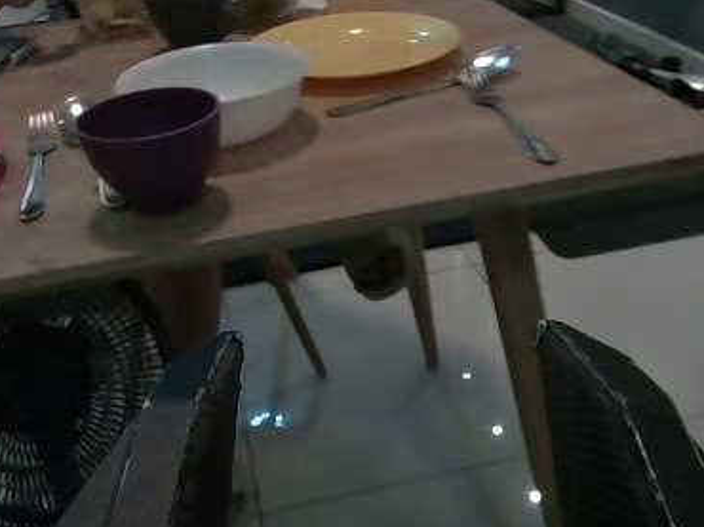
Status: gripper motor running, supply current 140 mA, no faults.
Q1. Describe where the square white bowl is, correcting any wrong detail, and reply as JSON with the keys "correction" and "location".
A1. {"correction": "The white bowl is round, not square.", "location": "on the wooden table, behind the dark purple cup"}

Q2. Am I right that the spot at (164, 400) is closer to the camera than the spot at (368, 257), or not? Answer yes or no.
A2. yes

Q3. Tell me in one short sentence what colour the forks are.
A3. The forks are silver.

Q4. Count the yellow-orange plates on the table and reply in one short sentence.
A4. There is one yellow-orange plate on the table.

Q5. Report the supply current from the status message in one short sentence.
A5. The supply current is 140 mA.

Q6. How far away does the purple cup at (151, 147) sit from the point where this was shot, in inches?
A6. 19.4in

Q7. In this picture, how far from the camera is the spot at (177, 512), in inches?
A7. 2.9in

